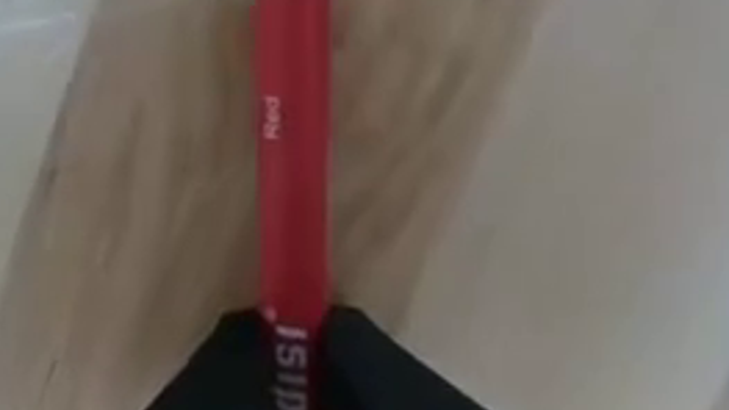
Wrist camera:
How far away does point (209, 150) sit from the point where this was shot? 3.5 inches from the camera.
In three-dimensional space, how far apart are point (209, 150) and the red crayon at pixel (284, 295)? Straight line: 0.7 inches.
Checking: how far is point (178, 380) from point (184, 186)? That's roughly 0.8 inches.
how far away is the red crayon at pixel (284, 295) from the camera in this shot 3.6 inches from the camera.
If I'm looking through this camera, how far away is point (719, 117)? 3.8 inches from the camera.
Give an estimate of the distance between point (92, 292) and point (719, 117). About 2.6 inches.
